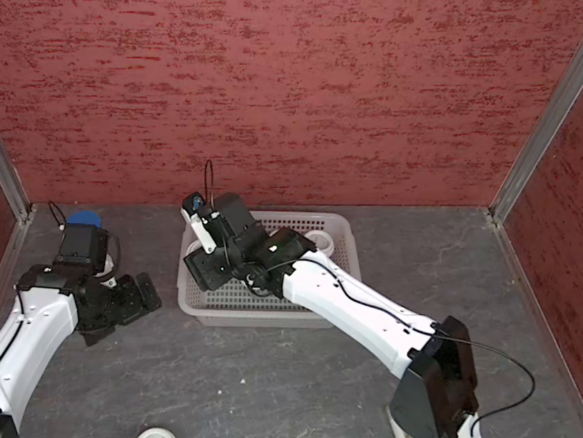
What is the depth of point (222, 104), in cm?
104.5
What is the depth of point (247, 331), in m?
1.009
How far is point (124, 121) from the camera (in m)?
1.080
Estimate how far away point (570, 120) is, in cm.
102.1
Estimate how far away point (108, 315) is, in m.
0.740
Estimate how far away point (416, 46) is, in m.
0.944
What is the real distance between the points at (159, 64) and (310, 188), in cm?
46.5
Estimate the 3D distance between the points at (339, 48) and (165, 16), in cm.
32.8
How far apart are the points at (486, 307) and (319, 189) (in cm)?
45.9
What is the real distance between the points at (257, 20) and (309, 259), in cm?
51.8
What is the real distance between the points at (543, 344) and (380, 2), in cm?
74.6
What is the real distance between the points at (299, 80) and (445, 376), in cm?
66.0
